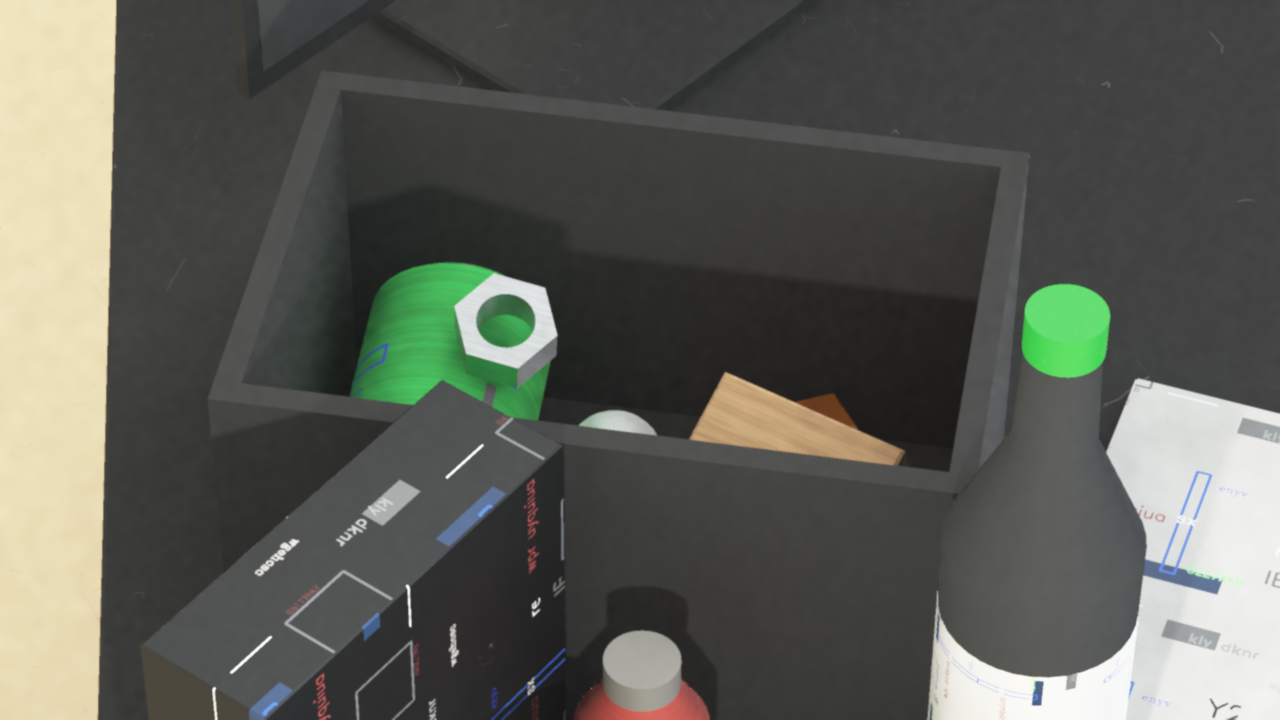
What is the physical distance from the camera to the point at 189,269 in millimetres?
1984

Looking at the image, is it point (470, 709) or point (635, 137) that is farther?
point (635, 137)

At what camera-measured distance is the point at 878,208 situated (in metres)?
1.81

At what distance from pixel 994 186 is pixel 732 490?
0.21m

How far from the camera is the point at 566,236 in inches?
72.87

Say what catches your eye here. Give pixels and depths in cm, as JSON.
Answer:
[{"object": "bottle", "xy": [1042, 545], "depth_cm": 157.3}]

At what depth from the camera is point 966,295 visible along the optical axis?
1835 millimetres

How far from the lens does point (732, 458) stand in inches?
65.36

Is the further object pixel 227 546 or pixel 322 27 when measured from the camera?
pixel 322 27

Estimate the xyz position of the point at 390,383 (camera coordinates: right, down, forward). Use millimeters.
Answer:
(-104, 10, 1793)

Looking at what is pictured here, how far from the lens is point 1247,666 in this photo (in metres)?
1.79

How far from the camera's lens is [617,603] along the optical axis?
5.654 ft

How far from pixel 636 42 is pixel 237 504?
450mm

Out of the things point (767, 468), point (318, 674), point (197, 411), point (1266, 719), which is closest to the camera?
point (318, 674)

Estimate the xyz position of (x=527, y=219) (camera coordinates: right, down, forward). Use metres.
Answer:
(-0.048, -0.060, 1.848)

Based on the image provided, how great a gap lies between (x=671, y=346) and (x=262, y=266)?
22.5 cm

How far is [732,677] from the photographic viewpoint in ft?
5.72

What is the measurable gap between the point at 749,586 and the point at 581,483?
0.267 ft
